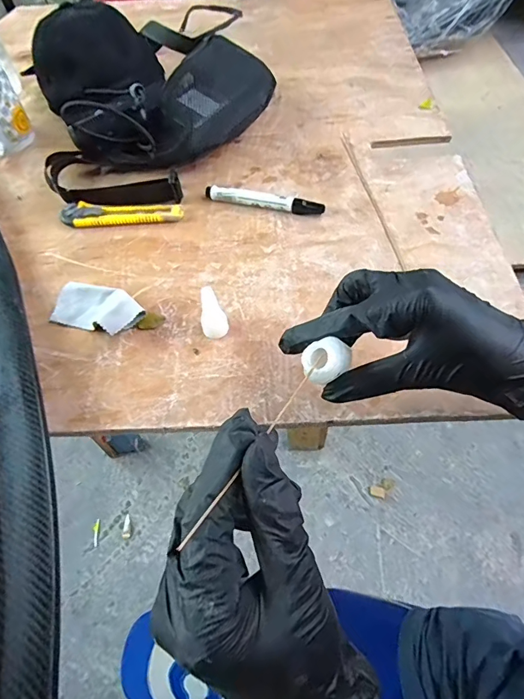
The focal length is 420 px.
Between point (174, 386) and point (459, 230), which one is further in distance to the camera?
point (459, 230)

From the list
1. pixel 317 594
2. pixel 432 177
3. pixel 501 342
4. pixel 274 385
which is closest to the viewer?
pixel 317 594

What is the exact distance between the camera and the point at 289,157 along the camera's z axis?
558 mm

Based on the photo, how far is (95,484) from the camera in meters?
1.079

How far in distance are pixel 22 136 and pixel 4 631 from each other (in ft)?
2.002

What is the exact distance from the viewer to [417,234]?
467mm

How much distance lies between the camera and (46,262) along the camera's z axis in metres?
0.470

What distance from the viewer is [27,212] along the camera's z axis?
52.1cm

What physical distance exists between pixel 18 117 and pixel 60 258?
0.266 meters

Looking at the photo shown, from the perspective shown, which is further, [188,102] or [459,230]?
[188,102]

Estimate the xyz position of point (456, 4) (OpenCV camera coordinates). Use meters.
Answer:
(0.956, -1.698, 2.070)

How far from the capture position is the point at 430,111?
59.5 cm

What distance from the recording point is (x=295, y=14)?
82.2cm

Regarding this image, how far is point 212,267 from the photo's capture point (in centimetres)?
45.4

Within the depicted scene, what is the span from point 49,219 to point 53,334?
18.2 centimetres

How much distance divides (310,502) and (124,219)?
2.688 ft

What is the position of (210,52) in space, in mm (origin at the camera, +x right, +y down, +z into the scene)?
(-68, -399, 564)

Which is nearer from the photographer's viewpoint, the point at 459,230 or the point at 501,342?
the point at 501,342

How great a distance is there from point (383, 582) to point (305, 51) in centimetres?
108.4

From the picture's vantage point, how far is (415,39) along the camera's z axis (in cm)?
213.0

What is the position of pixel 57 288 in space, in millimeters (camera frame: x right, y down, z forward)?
(-219, -66, 450)

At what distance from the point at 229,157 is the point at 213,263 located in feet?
0.638

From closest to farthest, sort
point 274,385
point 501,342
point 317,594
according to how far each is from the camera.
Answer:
point 317,594
point 501,342
point 274,385
